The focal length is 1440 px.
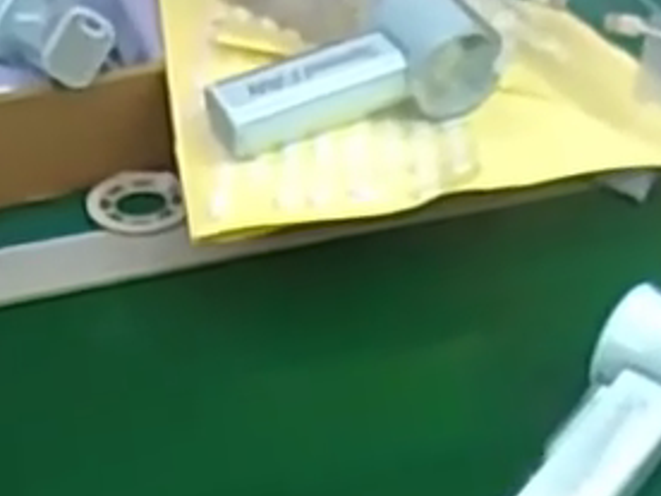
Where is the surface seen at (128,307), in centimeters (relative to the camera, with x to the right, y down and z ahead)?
(-12.0, 3.6, 85.5)

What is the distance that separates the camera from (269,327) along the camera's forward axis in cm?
89.2

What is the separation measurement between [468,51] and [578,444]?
0.816ft

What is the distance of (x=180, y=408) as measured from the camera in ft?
2.908

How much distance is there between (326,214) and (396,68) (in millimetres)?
100

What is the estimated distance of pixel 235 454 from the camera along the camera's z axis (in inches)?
35.68

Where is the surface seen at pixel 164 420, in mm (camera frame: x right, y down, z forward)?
(-102, 106, 883)

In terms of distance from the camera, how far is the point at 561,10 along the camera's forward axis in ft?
3.348

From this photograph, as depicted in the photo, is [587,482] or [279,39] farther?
[279,39]

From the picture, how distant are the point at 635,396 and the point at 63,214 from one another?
0.350m

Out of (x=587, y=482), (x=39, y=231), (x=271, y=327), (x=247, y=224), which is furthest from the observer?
(x=271, y=327)

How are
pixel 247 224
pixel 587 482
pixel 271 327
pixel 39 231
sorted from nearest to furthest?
pixel 587 482
pixel 247 224
pixel 39 231
pixel 271 327

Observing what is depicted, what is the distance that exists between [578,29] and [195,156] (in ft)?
1.163

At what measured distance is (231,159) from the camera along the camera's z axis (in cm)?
73.9

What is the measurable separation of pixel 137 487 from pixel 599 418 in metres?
0.356

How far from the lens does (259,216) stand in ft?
2.298

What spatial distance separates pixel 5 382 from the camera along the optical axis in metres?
0.834

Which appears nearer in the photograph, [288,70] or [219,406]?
[288,70]

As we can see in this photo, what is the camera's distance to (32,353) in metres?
0.838

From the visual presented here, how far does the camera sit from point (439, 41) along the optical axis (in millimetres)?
754

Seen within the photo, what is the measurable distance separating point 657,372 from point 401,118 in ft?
0.699

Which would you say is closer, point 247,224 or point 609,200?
point 247,224

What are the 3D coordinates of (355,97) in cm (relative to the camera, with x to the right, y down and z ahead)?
(1.3, -7.8, 74.3)
